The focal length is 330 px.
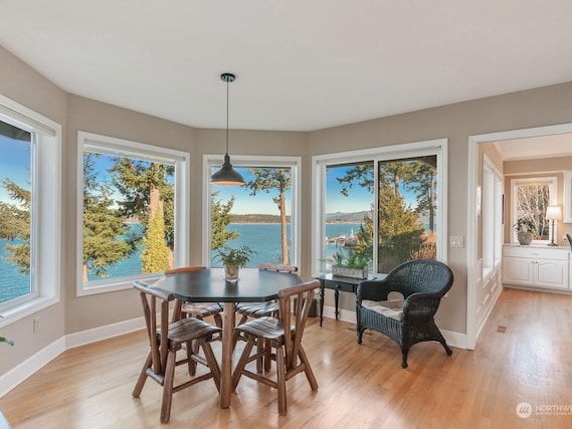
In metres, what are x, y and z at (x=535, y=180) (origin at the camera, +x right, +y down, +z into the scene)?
(4.74, -0.65, 6.43)

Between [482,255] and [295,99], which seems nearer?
[295,99]

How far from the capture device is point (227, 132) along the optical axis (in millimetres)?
4118

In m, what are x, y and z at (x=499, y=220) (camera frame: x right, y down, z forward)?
(3.77, 0.11, 5.96)

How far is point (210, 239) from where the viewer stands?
445cm

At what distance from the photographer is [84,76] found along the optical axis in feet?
9.15

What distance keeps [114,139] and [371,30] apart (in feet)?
9.32

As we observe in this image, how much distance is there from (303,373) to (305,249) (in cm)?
205

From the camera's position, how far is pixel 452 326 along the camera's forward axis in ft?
11.7

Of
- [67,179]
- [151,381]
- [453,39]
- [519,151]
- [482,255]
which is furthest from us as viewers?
[519,151]

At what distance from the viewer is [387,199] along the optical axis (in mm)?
4175

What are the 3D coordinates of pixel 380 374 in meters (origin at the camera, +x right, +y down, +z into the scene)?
(0.81, 1.39, 2.87)

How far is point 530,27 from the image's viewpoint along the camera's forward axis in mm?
2117

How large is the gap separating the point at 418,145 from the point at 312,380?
2728mm

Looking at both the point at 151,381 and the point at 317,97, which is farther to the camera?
the point at 317,97

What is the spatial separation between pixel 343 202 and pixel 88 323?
3.37m

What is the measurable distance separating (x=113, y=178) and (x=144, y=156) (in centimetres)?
45

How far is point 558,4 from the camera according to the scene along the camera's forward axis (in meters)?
1.89

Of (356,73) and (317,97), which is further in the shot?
(317,97)

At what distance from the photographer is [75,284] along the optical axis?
3.28 meters

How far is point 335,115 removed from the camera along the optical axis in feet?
12.9

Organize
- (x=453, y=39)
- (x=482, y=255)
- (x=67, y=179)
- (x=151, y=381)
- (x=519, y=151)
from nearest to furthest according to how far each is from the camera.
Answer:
(x=453, y=39) < (x=151, y=381) < (x=67, y=179) < (x=482, y=255) < (x=519, y=151)

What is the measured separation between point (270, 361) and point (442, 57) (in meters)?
2.89
